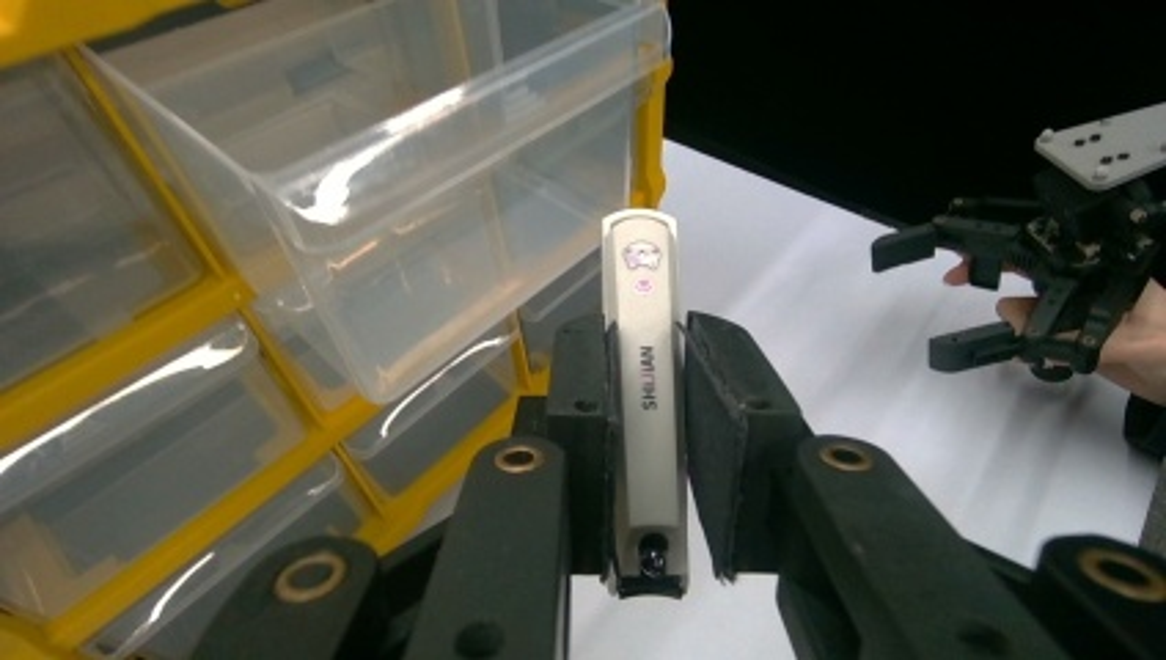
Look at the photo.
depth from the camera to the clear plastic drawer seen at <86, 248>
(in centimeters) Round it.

18 cm

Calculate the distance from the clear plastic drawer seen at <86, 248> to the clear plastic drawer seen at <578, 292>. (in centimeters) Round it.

28 cm

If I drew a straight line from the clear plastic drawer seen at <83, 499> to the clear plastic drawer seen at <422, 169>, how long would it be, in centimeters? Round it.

19 cm

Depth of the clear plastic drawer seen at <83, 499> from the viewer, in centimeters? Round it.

21 cm

